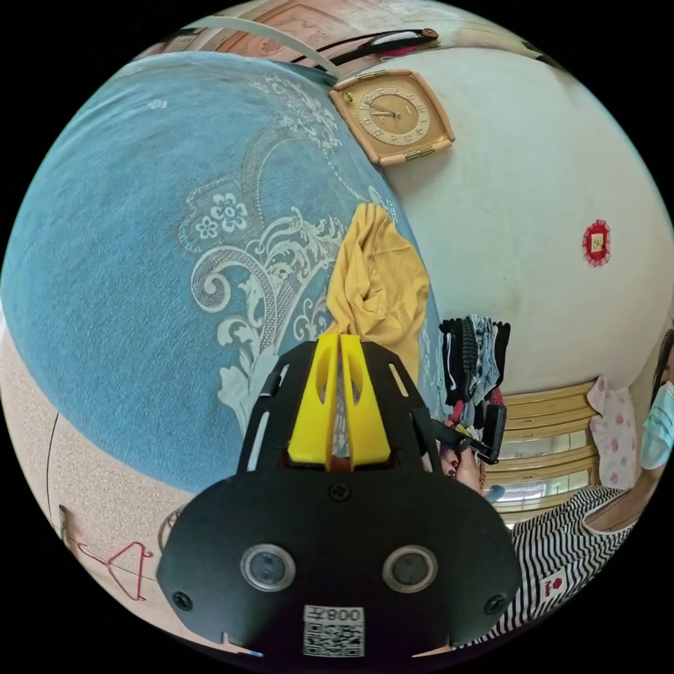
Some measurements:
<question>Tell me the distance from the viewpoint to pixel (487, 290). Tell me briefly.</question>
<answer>Pixel (487, 290) appears at a camera distance of 116.3 cm.</answer>
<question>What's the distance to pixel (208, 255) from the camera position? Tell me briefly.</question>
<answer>The estimated depth of pixel (208, 255) from the camera is 15.9 cm.</answer>
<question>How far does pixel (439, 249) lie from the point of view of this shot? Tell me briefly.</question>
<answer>In this image, the depth of pixel (439, 249) is roughly 109.2 cm.</answer>
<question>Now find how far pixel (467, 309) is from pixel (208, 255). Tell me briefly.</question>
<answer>Between pixel (208, 255) and pixel (467, 309), the distance is 165.3 cm.</answer>
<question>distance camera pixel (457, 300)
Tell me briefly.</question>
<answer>The camera sees pixel (457, 300) at a depth of 131.5 cm.</answer>
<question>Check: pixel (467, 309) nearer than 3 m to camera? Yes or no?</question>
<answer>Yes.</answer>
